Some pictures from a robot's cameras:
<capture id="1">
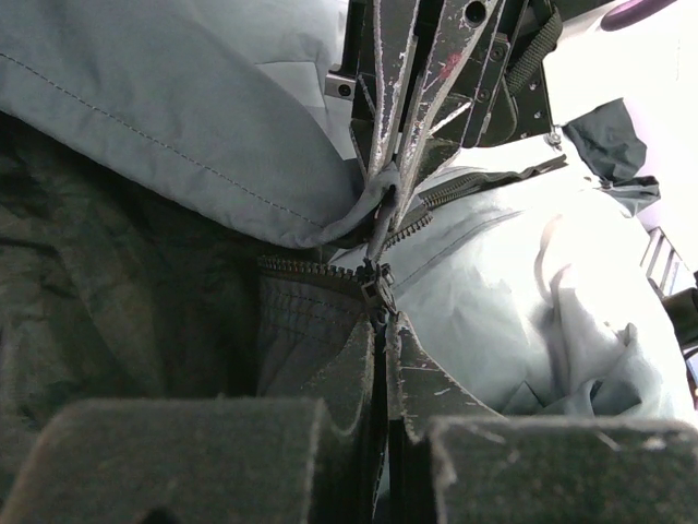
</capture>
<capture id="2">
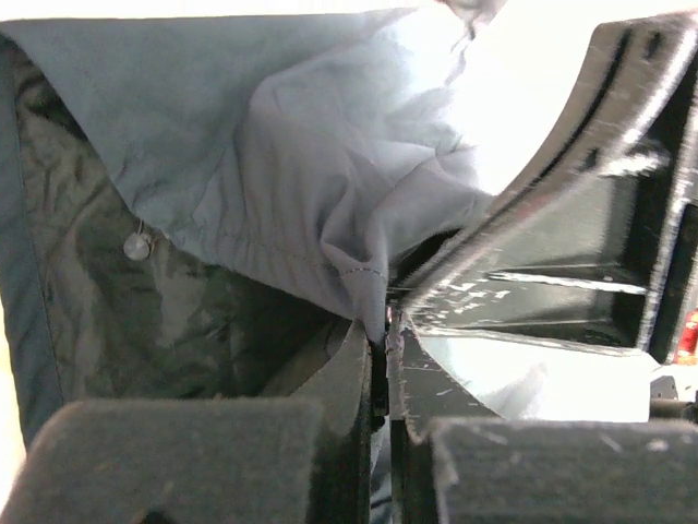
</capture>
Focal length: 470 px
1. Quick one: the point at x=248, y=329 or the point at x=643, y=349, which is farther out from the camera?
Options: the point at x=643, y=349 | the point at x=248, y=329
the point at x=248, y=329
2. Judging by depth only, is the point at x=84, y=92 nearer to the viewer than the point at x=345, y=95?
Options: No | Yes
Yes
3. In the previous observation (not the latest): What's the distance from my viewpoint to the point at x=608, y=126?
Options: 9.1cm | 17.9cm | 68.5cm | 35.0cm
68.5cm
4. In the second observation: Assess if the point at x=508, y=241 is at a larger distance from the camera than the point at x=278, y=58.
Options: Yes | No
No
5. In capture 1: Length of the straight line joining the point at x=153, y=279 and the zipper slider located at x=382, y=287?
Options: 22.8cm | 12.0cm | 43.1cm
12.0cm
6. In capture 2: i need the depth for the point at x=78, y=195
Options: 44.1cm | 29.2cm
29.2cm
